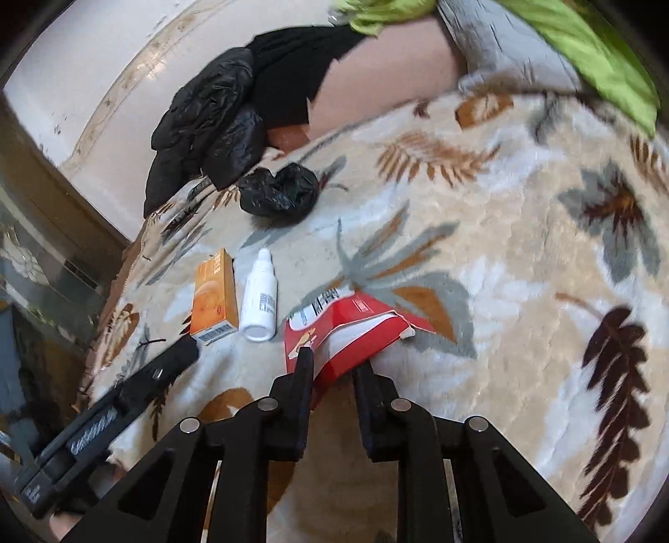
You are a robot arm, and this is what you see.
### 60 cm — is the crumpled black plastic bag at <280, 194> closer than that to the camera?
yes

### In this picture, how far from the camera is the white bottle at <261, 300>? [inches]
~8.2 in

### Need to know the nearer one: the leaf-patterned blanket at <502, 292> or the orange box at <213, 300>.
the leaf-patterned blanket

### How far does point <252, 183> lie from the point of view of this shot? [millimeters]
~265 mm

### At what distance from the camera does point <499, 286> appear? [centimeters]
~13.9 cm

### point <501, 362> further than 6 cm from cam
yes

